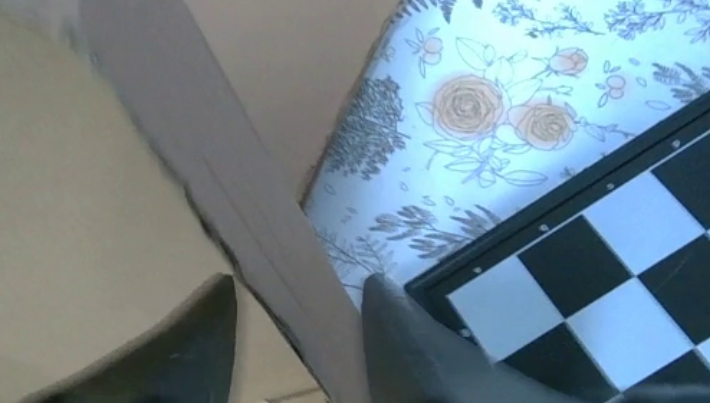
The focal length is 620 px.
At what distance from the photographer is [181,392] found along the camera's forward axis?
8.1cm

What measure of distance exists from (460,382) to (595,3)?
318 millimetres

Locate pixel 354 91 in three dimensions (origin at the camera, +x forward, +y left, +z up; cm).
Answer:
(34.5, 0.1, 6.0)

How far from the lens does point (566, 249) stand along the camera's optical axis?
0.286 metres

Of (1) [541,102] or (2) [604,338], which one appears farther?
(1) [541,102]

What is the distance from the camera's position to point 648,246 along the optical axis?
28.1 centimetres

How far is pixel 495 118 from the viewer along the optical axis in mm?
336

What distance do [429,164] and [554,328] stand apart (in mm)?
105

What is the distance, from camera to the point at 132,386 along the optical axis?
7.8cm

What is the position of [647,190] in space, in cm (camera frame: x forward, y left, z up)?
(28.9, -13.0, 0.5)

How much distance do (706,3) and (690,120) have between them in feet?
0.271

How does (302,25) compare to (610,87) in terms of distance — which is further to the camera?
(302,25)

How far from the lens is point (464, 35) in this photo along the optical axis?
35.6 centimetres

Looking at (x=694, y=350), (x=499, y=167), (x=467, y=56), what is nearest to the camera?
(x=694, y=350)

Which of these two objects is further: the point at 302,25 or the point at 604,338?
the point at 302,25

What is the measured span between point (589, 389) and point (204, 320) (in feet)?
0.685

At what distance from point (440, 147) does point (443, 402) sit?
27.0 cm

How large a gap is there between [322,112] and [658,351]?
195mm

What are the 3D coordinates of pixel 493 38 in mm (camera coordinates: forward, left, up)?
(353, -76, 90)

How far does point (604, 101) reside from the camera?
0.329m

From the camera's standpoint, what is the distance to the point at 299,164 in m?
0.332

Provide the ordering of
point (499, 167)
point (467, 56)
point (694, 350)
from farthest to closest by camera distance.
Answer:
point (467, 56), point (499, 167), point (694, 350)

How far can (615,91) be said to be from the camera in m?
0.329
